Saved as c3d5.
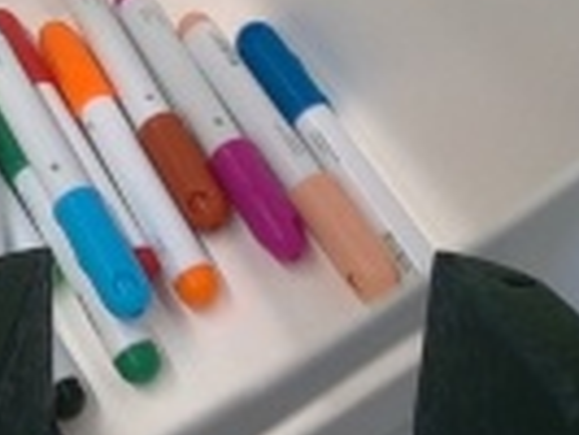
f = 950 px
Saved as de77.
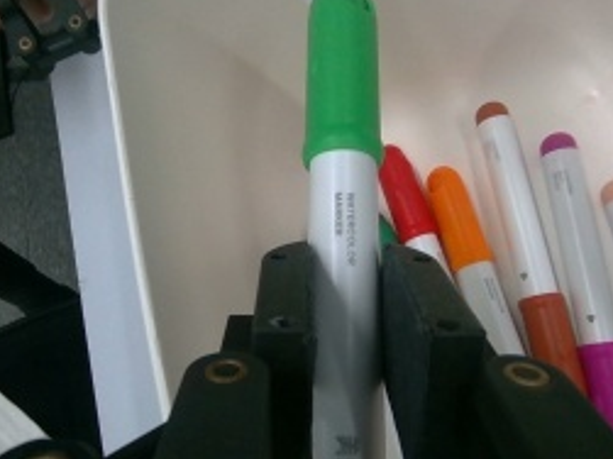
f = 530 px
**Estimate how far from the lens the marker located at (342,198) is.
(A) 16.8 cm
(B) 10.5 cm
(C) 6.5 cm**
(B) 10.5 cm

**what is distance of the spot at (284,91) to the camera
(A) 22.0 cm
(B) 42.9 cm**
(A) 22.0 cm

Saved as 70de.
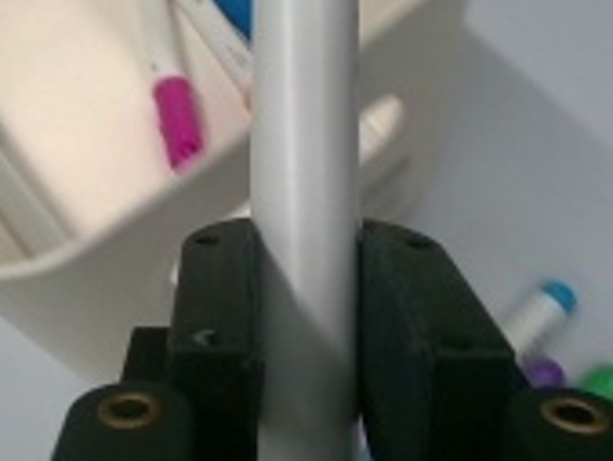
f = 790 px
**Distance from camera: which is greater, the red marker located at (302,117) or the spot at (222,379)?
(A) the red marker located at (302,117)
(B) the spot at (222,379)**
(A) the red marker located at (302,117)

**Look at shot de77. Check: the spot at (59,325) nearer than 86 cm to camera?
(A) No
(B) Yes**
(B) Yes

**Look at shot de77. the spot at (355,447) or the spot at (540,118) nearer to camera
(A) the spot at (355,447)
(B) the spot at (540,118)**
(A) the spot at (355,447)

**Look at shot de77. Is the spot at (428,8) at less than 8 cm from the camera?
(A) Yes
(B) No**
(B) No

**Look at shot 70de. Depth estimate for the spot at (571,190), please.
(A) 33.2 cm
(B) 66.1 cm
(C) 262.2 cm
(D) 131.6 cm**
(A) 33.2 cm

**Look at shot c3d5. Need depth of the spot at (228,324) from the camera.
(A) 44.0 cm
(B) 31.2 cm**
(B) 31.2 cm

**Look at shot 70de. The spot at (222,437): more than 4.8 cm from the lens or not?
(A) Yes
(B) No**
(A) Yes

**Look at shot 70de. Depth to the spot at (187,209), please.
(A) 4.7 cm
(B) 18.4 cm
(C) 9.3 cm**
(B) 18.4 cm

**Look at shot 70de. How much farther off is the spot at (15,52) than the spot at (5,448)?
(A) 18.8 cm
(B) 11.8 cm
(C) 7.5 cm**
(C) 7.5 cm

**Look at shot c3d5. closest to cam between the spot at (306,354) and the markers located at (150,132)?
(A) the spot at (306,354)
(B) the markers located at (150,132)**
(A) the spot at (306,354)

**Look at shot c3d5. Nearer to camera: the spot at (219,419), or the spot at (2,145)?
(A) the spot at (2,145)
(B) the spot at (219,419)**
(B) the spot at (219,419)

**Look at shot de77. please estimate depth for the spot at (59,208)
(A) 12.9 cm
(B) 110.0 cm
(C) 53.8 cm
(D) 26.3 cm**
(B) 110.0 cm

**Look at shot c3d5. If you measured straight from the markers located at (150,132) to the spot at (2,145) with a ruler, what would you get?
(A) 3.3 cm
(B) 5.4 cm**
(B) 5.4 cm

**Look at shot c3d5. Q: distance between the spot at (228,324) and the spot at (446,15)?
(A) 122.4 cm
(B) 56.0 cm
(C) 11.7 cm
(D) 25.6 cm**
(C) 11.7 cm

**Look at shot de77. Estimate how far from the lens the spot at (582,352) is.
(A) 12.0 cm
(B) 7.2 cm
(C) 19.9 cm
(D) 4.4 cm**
(C) 19.9 cm

